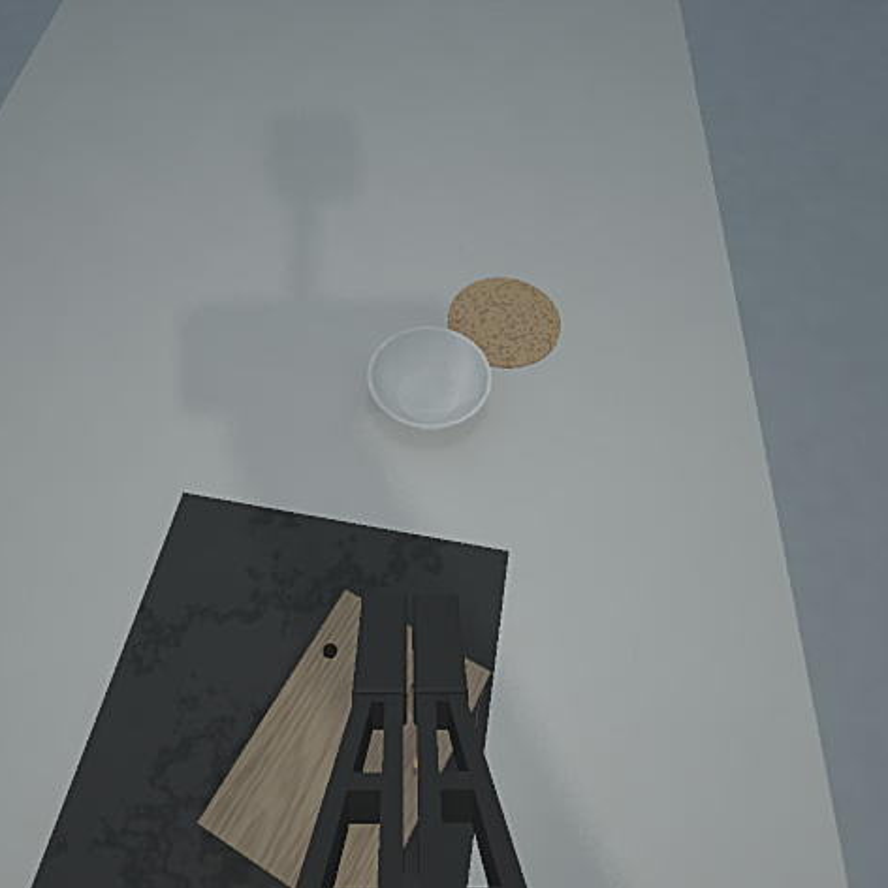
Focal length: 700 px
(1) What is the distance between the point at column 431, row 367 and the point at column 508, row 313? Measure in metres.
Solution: approx. 0.095 meters
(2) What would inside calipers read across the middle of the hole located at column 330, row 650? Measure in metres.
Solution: approx. 0.010 meters
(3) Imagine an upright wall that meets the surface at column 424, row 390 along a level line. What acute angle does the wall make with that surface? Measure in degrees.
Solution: approx. 90°
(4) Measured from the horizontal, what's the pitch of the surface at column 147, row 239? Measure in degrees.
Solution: approx. 0°
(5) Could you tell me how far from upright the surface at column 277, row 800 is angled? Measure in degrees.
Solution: approx. 90°
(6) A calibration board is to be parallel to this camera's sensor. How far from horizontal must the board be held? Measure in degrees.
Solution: approx. 30°
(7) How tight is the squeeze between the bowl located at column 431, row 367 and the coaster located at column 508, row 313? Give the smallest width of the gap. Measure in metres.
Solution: approx. 0.019 meters
